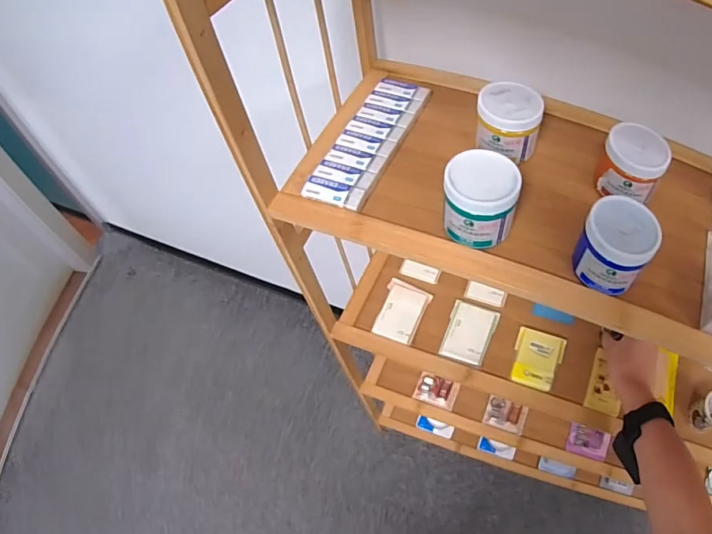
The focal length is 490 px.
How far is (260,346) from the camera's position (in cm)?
140.9

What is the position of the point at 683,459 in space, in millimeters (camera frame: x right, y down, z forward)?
(300, 173, 348)

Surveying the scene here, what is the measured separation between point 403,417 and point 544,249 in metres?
0.851

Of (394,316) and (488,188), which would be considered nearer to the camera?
(488,188)

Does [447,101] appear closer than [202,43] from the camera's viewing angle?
No

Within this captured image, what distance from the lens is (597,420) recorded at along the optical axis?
1.798 ft

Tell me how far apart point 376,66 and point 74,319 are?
1581 millimetres

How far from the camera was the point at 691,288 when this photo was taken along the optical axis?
1.087ft

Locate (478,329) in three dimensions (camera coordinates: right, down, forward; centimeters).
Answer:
(16.2, 8.2, 62.7)

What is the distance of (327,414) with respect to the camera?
4.241 ft

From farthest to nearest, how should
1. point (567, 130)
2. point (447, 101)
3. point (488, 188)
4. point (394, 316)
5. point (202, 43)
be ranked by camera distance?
point (394, 316)
point (447, 101)
point (567, 130)
point (488, 188)
point (202, 43)

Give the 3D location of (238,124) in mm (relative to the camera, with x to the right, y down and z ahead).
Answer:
(-89, -108, 348)

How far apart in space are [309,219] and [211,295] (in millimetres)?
1200

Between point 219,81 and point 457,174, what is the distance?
182 millimetres

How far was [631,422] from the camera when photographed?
43.9cm

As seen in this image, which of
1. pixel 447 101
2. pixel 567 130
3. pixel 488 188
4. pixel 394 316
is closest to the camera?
pixel 488 188

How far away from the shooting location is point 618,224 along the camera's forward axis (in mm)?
306

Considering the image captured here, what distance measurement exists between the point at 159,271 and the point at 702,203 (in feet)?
5.321

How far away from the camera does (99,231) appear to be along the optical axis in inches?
66.90

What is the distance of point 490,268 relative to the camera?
0.360 meters

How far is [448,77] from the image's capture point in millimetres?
486

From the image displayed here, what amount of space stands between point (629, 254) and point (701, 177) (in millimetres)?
198
